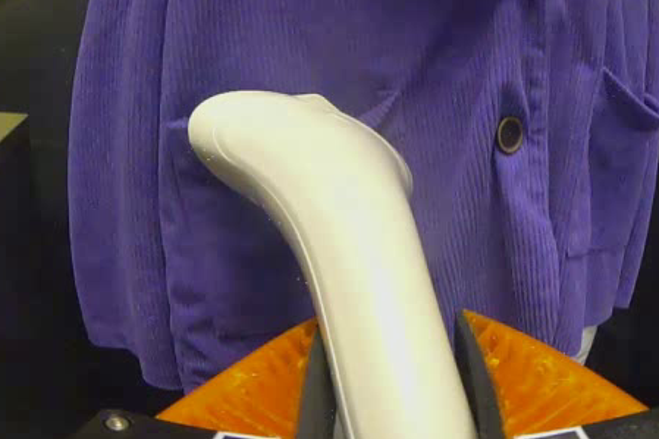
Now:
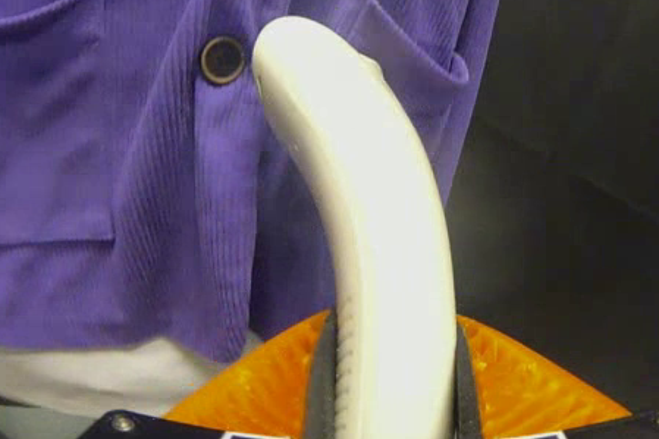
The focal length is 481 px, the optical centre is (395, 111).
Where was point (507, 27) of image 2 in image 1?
hidden
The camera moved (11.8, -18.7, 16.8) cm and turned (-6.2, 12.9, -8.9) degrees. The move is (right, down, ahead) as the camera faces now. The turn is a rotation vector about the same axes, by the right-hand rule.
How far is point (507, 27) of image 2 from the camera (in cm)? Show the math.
Match in image 1: hidden, so can't triangulate
Estimated depth ≈ 69.6 cm
